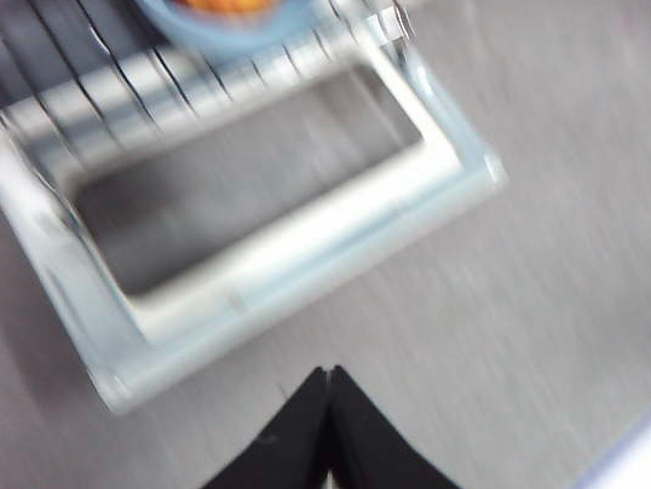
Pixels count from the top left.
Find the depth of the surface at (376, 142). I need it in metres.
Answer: about 0.429 metres
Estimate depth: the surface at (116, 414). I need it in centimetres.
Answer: about 33.1 centimetres
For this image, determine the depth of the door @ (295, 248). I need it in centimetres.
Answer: about 34.7 centimetres
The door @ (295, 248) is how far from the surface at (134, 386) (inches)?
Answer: about 4.8 inches
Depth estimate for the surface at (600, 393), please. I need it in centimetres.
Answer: about 38.5 centimetres
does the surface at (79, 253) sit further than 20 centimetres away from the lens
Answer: yes
